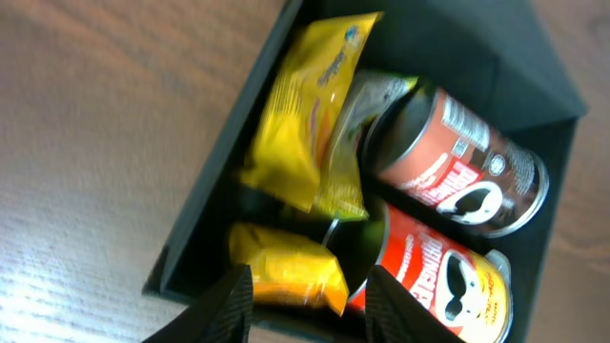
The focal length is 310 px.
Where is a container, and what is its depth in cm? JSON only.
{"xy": [435, 151], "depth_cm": 17.3}
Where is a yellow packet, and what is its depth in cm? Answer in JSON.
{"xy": [310, 87], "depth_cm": 15.5}
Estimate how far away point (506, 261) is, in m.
0.198
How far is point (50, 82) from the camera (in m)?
0.169
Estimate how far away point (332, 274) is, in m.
0.144
